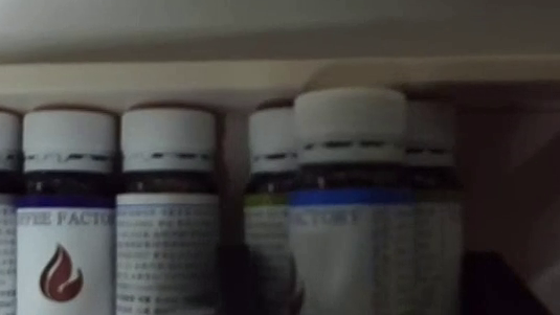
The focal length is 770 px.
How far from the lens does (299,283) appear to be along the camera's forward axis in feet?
0.528

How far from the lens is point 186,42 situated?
0.196 metres

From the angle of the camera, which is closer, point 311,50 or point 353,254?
point 353,254

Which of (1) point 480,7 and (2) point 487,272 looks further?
(1) point 480,7

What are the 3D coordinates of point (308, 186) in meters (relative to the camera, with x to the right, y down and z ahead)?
(0.006, 0.006, 0.162)

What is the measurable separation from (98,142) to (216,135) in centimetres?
2.7

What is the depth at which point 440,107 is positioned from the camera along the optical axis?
0.544ft

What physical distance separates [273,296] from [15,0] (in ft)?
0.343

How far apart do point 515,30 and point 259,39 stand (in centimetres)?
6.1

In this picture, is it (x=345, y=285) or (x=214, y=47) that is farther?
(x=214, y=47)

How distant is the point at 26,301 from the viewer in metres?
0.169

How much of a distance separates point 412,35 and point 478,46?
0.052 ft

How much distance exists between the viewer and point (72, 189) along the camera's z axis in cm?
17.2

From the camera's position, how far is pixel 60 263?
17.0cm

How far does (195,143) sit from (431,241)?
0.056 metres

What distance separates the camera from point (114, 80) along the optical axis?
173mm

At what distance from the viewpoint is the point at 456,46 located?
19.1cm

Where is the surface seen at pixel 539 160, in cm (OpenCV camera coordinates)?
(6.0, 0.1, 18.5)

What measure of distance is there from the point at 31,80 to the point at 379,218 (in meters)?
0.084

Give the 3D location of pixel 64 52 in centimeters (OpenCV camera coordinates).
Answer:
(-5.6, -2.7, 19.8)

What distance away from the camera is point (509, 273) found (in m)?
0.155
